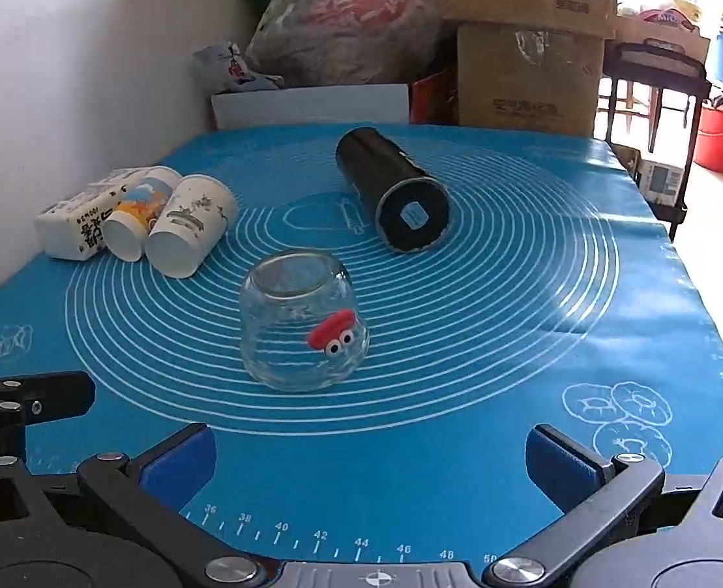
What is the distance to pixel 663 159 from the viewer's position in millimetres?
740

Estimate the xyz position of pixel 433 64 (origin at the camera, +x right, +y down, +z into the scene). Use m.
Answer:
(0.130, -0.429, 0.836)

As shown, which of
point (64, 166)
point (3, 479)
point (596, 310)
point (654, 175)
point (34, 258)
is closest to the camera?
point (3, 479)

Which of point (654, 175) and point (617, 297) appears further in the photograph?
point (654, 175)

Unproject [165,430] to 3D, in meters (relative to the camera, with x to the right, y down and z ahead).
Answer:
(-0.117, 0.079, 0.265)

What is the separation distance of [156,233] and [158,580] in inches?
14.39

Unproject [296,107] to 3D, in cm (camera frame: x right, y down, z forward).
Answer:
(-11.0, -31.1, 76.9)

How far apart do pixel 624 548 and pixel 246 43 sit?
3.572 ft

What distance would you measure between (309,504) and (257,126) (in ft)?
2.369

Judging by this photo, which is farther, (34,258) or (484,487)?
(34,258)

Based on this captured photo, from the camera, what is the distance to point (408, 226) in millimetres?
395

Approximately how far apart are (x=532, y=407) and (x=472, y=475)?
5.9 cm

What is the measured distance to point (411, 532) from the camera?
0.203 meters

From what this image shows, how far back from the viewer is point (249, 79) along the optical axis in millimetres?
743

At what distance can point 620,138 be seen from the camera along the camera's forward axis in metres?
0.772

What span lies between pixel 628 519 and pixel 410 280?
0.310m

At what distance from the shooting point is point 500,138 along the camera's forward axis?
664 millimetres

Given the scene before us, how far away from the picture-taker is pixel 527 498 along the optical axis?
0.211 metres

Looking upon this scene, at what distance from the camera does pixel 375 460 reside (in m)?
0.240

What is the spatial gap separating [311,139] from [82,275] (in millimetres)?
405

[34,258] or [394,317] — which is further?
[34,258]

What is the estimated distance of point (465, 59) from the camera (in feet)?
2.387

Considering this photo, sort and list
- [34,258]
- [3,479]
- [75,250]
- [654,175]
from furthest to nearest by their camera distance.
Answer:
[654,175] → [34,258] → [75,250] → [3,479]
